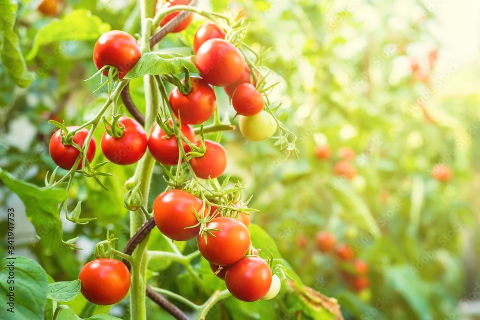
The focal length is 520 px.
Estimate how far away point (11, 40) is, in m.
0.42
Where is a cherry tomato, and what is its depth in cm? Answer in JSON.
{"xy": [104, 281], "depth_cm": 31.3}
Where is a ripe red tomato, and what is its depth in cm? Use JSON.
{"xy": [224, 241], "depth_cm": 29.9}
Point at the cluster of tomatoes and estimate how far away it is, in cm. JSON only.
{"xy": [218, 242], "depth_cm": 29.9}
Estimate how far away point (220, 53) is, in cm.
30.6
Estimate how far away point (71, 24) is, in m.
0.44
